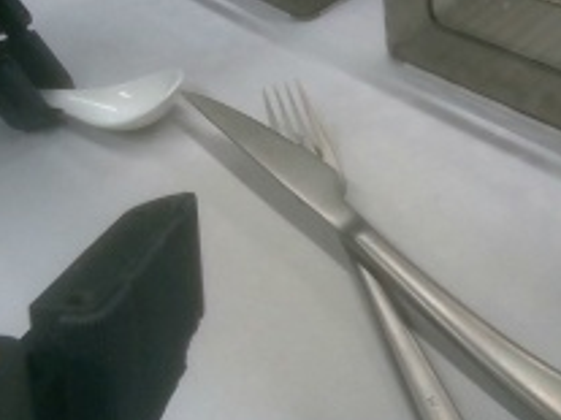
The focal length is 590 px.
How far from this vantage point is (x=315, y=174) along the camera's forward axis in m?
0.244

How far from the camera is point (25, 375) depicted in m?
0.065

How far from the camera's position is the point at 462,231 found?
0.227 metres

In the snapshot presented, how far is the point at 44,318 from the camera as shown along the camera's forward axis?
69mm

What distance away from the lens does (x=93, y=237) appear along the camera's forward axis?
26.3 centimetres

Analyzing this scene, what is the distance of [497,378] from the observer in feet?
0.602

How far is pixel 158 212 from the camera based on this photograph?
92 millimetres

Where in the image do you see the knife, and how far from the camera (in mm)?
(313, 182), 242 mm

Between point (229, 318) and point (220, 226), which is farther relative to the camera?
point (220, 226)

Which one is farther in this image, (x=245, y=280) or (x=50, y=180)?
(x=50, y=180)

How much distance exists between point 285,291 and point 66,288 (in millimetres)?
156

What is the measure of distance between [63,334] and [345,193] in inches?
7.59

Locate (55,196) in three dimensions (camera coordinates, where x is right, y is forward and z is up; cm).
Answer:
(-10.3, 28.5, 0.7)

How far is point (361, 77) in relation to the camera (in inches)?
11.98

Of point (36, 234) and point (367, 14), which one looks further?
point (367, 14)

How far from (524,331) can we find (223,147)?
0.161m

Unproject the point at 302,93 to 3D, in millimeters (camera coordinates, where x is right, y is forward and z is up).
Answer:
(12, 302, 60)

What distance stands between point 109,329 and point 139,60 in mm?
307
